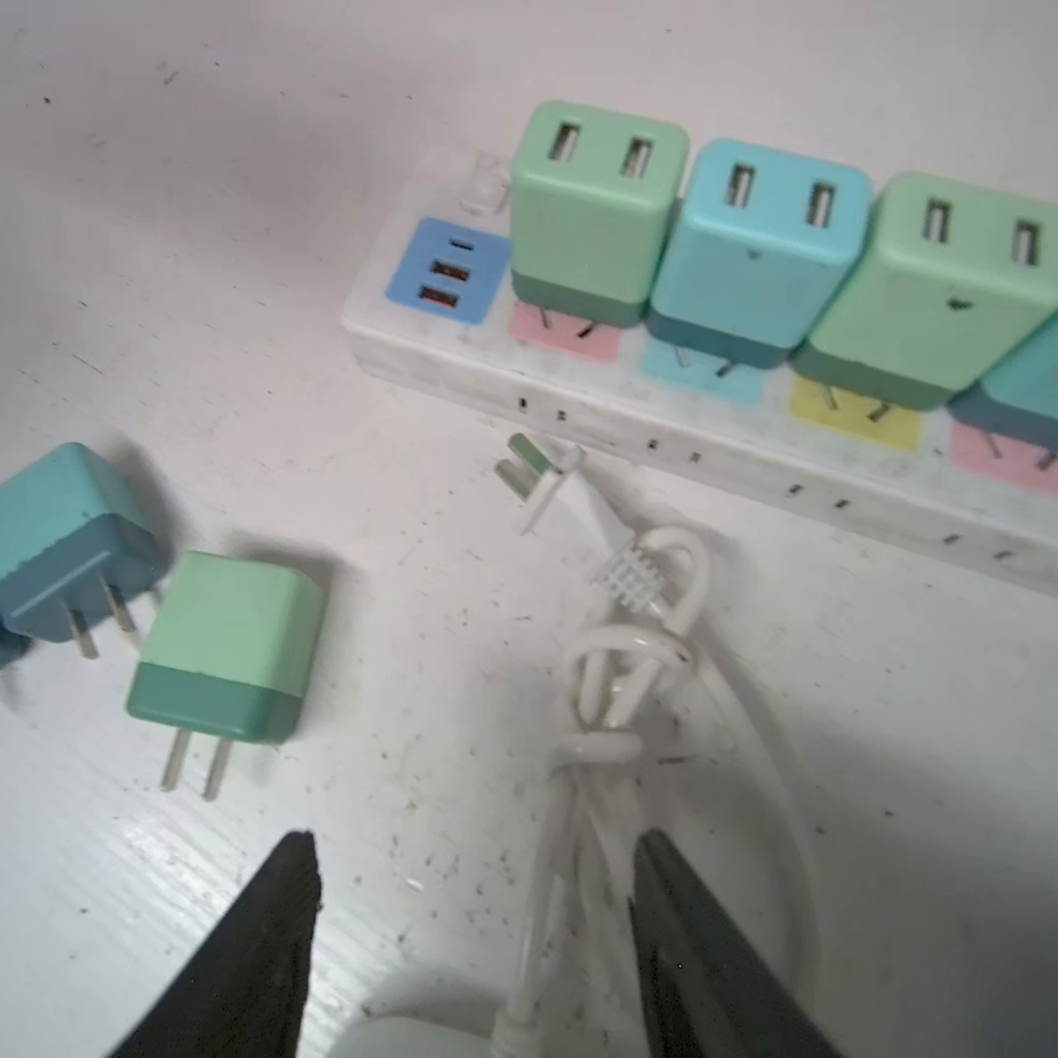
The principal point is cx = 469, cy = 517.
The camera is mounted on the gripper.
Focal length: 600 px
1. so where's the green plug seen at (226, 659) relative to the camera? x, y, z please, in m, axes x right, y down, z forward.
-0.067, 0.036, 0.162
